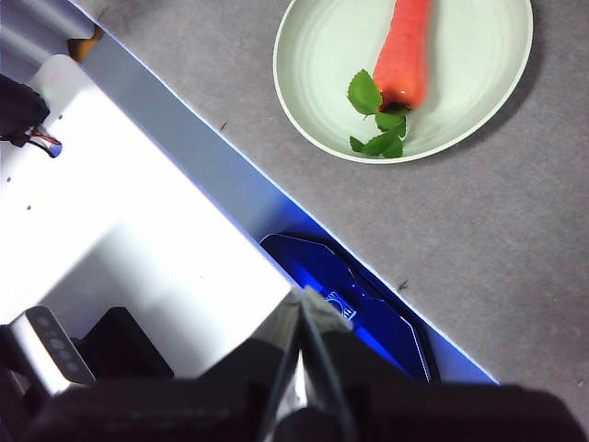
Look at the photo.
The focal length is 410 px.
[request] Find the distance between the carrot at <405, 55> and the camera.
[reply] ~30.9 cm
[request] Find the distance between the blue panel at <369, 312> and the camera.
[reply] ~92.0 cm
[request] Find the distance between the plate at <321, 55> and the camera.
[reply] ~37.1 cm
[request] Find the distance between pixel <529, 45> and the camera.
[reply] ~29.5 cm
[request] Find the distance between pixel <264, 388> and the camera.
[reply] ~7.2 cm
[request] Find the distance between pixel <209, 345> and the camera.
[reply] ~37.2 cm
